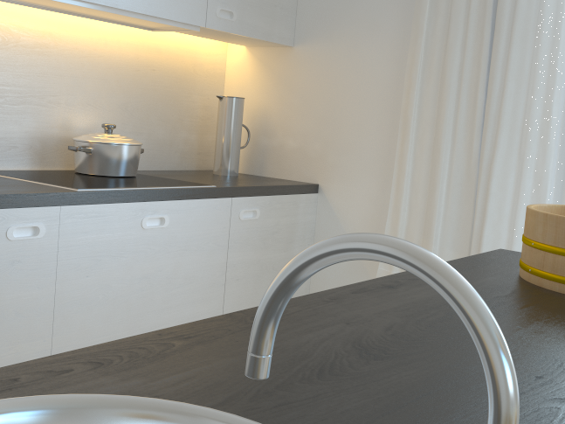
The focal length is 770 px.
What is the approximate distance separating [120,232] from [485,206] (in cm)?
132

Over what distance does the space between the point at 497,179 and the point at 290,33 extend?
1.18 meters

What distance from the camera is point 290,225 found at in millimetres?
3282

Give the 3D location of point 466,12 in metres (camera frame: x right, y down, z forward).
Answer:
(0.70, -0.76, 2.92)

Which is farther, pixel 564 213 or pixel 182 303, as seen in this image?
pixel 182 303

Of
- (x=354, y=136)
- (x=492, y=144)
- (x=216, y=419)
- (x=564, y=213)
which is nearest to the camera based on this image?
(x=216, y=419)

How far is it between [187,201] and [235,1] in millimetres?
904

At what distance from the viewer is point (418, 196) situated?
3058 mm

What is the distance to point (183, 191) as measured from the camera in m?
2.71

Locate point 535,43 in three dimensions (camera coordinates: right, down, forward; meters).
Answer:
(0.90, -0.60, 2.75)

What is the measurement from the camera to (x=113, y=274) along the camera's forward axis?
8.21ft

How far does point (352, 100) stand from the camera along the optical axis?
10.8ft

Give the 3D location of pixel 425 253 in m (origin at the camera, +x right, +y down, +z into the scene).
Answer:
(0.07, 0.02, 0.36)

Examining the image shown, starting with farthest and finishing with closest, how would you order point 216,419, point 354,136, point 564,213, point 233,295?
point 354,136
point 233,295
point 564,213
point 216,419

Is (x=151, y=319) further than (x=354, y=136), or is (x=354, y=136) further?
(x=354, y=136)

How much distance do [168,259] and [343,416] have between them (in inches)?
79.8

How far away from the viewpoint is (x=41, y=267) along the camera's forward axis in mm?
2264

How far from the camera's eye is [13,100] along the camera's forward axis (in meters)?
2.78

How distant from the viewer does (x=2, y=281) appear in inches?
85.2

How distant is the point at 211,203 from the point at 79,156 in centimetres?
52

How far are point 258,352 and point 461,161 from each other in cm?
263

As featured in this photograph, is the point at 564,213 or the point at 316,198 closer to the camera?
the point at 564,213

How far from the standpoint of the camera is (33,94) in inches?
112
